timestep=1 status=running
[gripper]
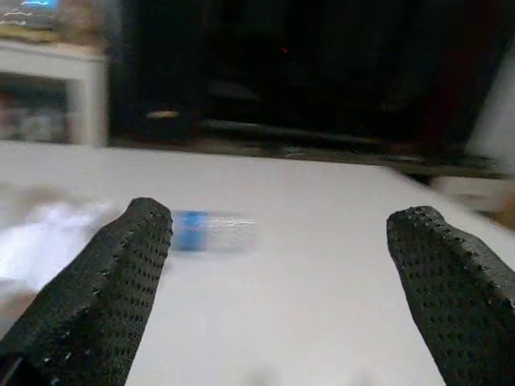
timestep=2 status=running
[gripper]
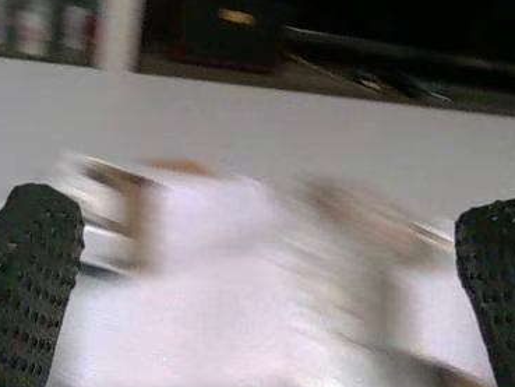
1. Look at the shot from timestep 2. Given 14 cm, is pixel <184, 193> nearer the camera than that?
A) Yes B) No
B
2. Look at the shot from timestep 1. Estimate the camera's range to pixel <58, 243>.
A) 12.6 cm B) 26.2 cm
B
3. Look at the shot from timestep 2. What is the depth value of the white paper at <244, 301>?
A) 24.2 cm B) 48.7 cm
A
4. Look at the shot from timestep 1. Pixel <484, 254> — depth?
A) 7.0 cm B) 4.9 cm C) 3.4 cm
A
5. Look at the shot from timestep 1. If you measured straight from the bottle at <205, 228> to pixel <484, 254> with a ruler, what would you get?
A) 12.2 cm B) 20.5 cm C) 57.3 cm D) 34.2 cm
D
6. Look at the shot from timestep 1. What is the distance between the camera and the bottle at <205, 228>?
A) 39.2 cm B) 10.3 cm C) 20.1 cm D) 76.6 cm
A
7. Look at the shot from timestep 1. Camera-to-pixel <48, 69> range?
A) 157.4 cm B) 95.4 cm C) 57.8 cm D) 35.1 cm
B
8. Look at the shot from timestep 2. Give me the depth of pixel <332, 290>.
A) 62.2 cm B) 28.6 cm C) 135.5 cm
B
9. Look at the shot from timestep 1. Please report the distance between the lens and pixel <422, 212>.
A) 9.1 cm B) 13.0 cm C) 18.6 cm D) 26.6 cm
A
